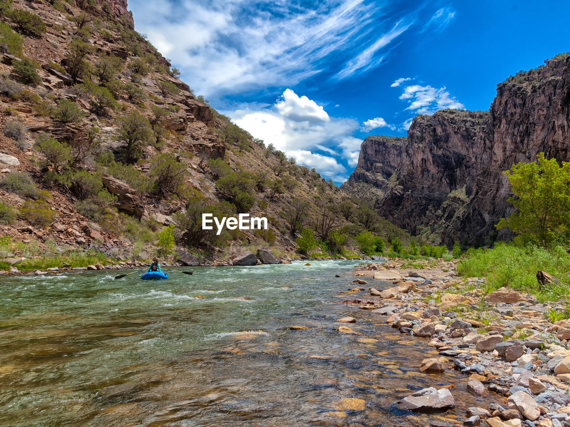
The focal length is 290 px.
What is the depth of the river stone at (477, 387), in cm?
453.1
